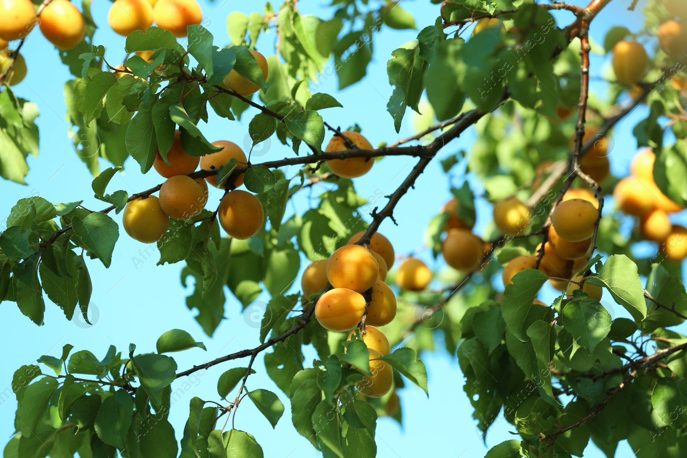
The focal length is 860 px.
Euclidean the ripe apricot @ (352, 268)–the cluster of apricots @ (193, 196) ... 0.142 m.
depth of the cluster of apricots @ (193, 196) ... 0.695 m.
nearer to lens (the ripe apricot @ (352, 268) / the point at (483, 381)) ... The ripe apricot @ (352, 268).
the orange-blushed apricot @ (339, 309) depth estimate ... 0.671 m.
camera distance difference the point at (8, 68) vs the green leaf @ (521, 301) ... 0.240 m.
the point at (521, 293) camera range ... 0.690 m.
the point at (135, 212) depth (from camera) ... 0.700 m.
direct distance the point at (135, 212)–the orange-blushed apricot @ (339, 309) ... 0.185 m.
